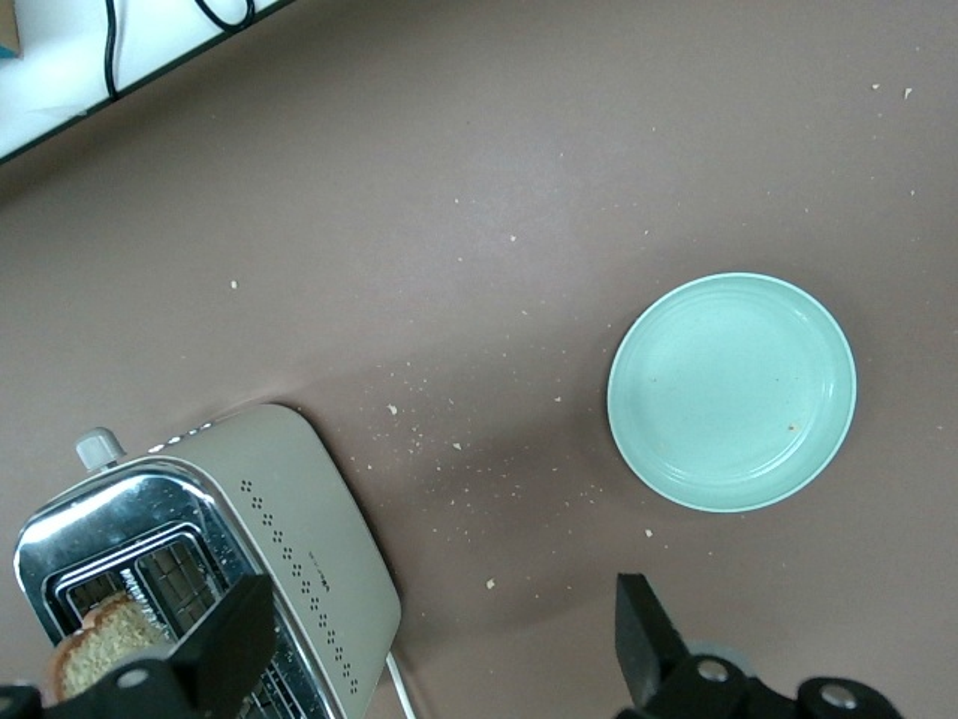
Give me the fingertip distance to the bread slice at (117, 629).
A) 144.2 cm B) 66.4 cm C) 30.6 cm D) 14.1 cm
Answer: C
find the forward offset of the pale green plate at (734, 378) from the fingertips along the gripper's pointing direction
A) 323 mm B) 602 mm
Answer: A
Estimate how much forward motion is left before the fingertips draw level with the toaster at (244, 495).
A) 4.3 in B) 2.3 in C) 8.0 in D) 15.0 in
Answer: C
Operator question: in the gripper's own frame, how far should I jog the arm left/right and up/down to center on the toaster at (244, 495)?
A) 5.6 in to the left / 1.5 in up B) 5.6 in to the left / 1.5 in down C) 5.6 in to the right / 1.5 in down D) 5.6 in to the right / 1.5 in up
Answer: B
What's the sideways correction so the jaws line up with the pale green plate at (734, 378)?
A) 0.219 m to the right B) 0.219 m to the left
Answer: A
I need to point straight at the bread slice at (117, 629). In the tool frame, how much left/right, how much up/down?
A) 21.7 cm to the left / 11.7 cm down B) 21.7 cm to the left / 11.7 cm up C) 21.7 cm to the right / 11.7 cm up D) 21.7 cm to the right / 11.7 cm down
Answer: A
